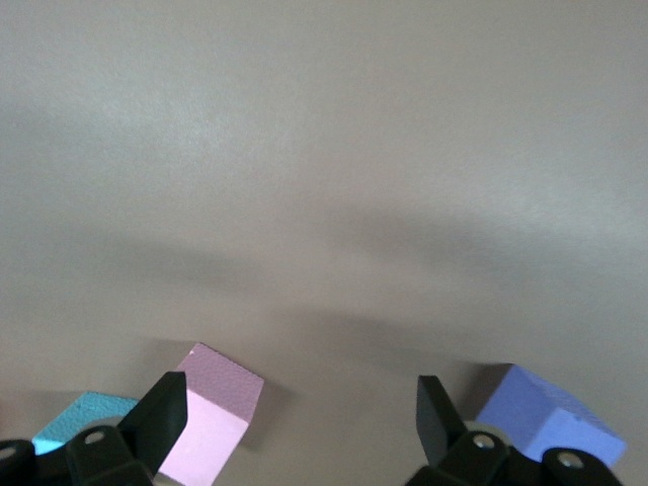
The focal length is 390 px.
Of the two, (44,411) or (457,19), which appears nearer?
(457,19)

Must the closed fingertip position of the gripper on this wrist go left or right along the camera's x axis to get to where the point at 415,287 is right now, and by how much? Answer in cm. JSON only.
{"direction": "right", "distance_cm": 7.8}

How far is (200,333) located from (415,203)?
191 mm

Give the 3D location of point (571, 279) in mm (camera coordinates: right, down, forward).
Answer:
(189, 25, 301)

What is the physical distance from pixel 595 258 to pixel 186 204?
31.1cm

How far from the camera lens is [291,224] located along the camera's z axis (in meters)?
0.290

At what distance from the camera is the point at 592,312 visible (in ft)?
1.003

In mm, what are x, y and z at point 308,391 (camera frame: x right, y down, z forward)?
(-15, 115, 313)

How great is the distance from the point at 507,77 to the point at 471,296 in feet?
0.526

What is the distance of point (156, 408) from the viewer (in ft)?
0.405

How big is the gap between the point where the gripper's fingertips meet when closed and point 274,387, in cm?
15.9

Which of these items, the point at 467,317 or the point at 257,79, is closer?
the point at 257,79

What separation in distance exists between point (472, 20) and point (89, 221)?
1.007ft

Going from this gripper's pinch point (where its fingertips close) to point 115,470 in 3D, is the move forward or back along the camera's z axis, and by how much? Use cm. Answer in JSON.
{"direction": "back", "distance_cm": 8.0}

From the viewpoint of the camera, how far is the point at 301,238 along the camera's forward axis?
292 millimetres

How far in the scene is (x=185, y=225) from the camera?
288mm

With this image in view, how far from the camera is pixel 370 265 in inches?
11.65

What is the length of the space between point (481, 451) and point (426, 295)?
20.4 centimetres

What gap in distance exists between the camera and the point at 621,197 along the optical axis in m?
0.290

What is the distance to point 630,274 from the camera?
0.987 ft

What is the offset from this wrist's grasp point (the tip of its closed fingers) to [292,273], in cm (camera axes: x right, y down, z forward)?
(-1.6, -4.2, 13.2)

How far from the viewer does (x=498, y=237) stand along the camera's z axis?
0.964 ft

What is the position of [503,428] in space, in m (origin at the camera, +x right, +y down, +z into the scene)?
(0.130, 0.134, 0.287)

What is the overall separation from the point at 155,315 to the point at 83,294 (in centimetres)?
5.6

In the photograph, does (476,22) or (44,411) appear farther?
(44,411)
